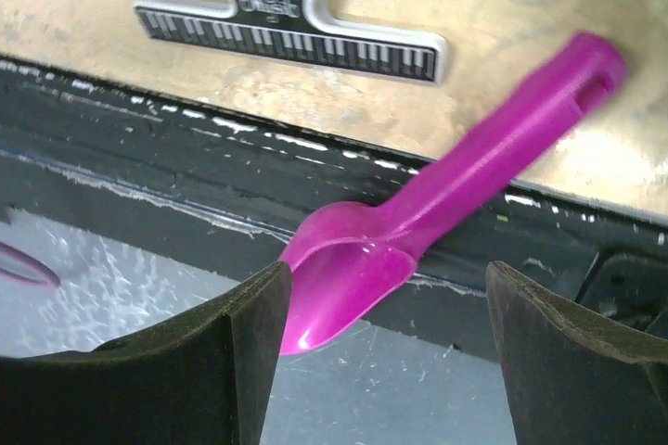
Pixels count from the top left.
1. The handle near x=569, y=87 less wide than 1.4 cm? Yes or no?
no
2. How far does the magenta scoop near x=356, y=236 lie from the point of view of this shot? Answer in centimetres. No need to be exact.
18
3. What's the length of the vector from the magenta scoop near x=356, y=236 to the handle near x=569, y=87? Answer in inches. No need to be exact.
4
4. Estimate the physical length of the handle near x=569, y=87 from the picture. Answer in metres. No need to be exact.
0.11
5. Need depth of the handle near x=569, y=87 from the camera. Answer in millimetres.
144
